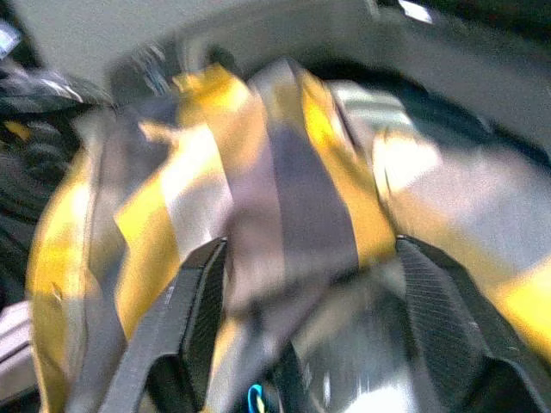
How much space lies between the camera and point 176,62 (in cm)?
41.6

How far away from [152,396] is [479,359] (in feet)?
0.211

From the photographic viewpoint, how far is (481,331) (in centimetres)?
7.2

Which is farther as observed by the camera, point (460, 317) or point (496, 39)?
point (496, 39)

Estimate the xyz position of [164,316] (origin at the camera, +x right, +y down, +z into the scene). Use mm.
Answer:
(-24, 25, 76)

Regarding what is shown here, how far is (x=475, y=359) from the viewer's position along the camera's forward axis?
0.231 ft

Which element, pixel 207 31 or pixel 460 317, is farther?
pixel 207 31

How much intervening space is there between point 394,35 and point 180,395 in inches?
18.61

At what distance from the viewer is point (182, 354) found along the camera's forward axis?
6.8 cm

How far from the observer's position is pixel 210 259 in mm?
94

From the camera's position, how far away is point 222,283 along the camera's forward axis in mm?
100

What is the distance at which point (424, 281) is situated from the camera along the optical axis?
0.094 m

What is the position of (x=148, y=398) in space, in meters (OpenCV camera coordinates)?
(-0.023, 0.036, 0.064)

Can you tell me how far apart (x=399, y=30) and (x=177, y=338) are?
1.530 feet

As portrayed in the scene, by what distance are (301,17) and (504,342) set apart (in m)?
0.443

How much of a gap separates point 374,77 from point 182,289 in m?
0.475

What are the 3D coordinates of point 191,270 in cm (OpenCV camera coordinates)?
(-2.1, 1.7, 9.0)

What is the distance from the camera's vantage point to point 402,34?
429mm

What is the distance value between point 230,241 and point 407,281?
6.2cm

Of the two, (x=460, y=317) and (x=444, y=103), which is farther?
(x=444, y=103)

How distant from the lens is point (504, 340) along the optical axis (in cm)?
7.0
